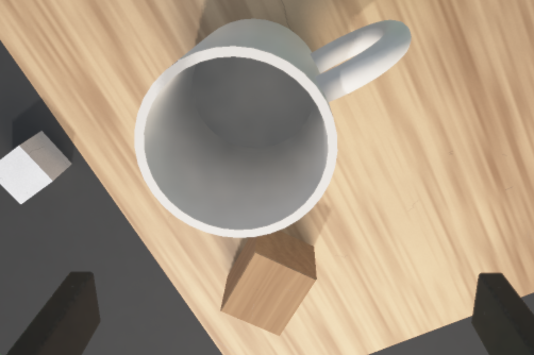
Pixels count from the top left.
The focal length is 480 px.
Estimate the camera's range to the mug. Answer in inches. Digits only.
9.4

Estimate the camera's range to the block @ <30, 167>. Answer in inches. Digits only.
9.1

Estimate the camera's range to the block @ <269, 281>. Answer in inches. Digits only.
9.5

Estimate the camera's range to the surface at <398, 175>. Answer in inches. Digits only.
9.9

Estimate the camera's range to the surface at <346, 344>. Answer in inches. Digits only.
11.5

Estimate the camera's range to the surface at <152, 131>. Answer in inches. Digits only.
6.5

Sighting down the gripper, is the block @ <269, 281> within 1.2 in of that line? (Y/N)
N

